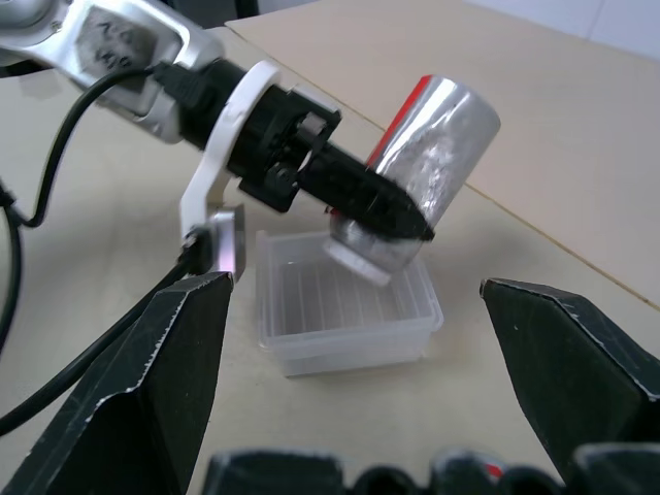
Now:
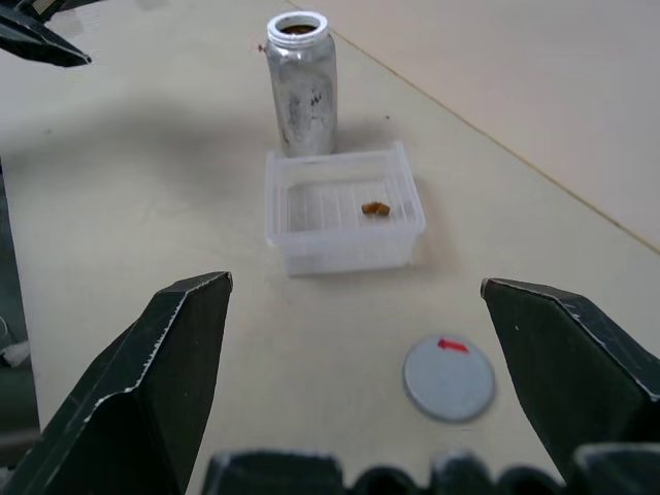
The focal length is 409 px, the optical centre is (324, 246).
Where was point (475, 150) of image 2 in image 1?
[481, 219]
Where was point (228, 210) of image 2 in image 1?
hidden
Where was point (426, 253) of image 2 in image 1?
[440, 344]
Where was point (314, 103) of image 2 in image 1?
hidden
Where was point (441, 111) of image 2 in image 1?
hidden
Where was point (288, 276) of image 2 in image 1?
[284, 377]
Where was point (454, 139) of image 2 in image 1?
[457, 207]
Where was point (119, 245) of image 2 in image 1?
[91, 344]
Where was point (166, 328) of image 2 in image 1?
on the gripper
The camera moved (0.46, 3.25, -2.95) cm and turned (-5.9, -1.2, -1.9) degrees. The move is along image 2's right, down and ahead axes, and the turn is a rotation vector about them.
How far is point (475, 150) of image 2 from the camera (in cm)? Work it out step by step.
In image 1: (481, 219)
Lens distortion: small
Without the rotation = (481, 219) rotated by (5.9, 1.2, 1.9) degrees = (494, 181)
Parallax in y = 181 − 150 = 31 px
Pixels from centre = 181 − 246 = -65 px
Depth = (focal length × move down − pixels from centre × move ahead) / parallax = (409 × 3.25 − (-65) × (-2.95)) / 31 = (1329.25 − 191.75) / 31 = 1137.5 / 31 = 36.7 cm
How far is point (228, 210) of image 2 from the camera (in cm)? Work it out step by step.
In image 1: hidden, so can't triangulate
Estimated depth ≈ 32.7 cm
